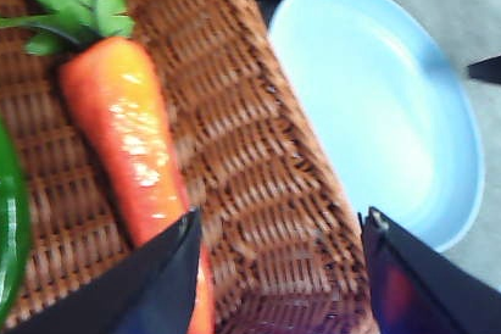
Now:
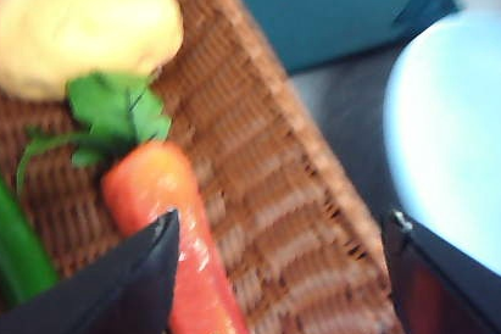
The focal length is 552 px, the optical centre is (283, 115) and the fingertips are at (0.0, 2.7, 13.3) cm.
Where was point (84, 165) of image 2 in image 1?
[41, 52]
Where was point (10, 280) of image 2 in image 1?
out of view
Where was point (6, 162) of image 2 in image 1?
out of view
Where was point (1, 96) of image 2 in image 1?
out of view
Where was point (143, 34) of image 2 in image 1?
out of view
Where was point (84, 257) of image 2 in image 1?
[36, 145]
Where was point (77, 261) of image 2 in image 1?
[29, 147]
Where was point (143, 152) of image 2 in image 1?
[108, 46]
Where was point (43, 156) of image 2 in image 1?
out of view
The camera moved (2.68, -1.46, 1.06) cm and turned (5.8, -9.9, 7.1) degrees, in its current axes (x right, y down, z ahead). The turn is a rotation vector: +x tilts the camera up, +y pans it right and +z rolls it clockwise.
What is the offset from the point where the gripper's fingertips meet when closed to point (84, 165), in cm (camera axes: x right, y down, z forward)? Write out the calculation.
Same point in image 1: (41, 52)
Lens distortion: small
Without the rotation = (41, 52) rotated by (-5.8, 9.9, -7.1) degrees = (146, 133)
Shift in x = 146 - 84 = 62 px
Pixels from centre = 146 - 283 = -137 px
Depth = (focal length × move right - pixels from centre × move ahead) / shift = (552 × 2.68 - (-137) × 1.06) / 62 = (1479.36 - (-145.22)) / 62 = 1624.58 / 62 = 26.2 cm
Right of the camera = (x - centre x) × depth / focal length = (84 - 283) × 26.2 / 552 = -9.4 cm
Down from the camera = (y - centre y) × depth / focal length = (165 - 115) × 26.2 / 552 = 2.4 cm
From the fingertips = (right, down, depth) - fingertips = (-9.4, 2.4, 26.2) - (0.0, 2.7, 13.3) = (-9.4, -0.3, 12.9) cm
If I closed now, would that point be between the fingertips? no
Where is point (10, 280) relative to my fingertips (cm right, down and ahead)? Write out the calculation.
Same point in image 1: out of view, so can't triangulate
Depth ≈ 20.9 cm
Right of the camera = (x - centre x) × depth / focal length = (10 - 283) × 20.9 / 552 = -10.3 cm
Down from the camera = (y - centre y) × depth / focal length = (280 - 115) × 20.9 / 552 = 6.2 cm
From the fingertips = (right, down, depth) - fingertips = (-10.3, 6.2, 20.9) - (0.0, 2.7, 13.3) = (-10.3, 3.5, 7.6) cm
If I closed now, would that point be between the fingertips? no
